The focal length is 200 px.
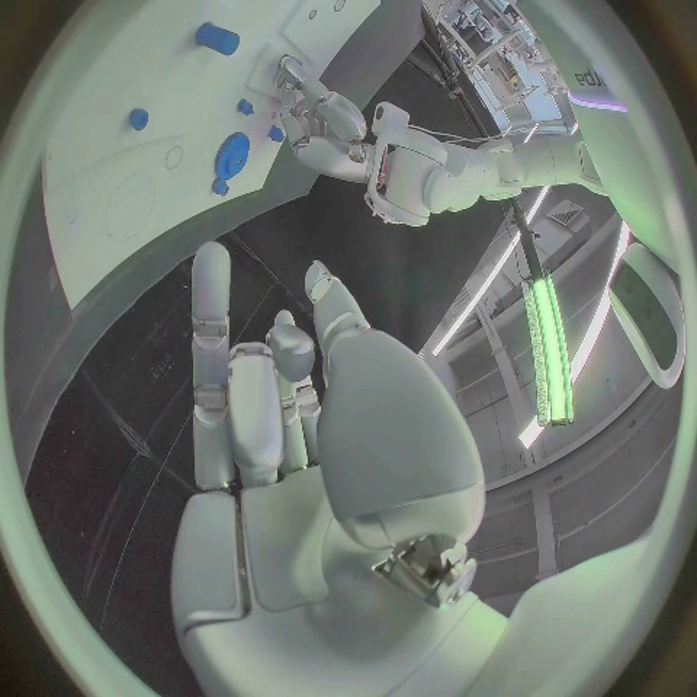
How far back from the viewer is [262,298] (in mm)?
933

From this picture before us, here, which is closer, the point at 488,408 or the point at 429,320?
the point at 429,320

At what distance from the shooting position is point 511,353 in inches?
83.02

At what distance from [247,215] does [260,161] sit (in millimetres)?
138

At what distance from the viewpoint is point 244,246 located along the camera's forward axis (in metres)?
0.88

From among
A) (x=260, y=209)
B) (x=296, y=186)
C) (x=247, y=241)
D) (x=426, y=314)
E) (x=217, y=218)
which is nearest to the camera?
(x=217, y=218)

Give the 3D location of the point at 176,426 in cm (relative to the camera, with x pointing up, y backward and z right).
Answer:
(-22.4, -52.8, -59.1)

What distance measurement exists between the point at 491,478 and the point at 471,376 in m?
1.21

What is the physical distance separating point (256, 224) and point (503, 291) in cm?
365.6

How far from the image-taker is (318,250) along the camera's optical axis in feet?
3.24

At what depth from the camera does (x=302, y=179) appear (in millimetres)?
559

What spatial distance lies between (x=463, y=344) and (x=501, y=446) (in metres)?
1.32

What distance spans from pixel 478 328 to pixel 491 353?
0.39m

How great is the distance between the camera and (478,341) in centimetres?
249.3

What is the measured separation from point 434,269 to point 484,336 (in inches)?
78.48

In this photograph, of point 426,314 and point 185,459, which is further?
point 426,314

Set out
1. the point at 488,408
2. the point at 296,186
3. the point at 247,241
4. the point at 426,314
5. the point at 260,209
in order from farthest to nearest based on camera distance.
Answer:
the point at 488,408
the point at 426,314
the point at 247,241
the point at 296,186
the point at 260,209

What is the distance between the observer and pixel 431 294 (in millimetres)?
1231

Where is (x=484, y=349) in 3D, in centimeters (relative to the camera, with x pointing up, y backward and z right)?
(-1.6, -242.2, 208.5)

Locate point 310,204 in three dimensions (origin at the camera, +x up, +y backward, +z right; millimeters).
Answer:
(561, -848, -155)

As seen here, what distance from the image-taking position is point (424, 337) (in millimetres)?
1373

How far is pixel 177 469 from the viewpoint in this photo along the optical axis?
48.0cm
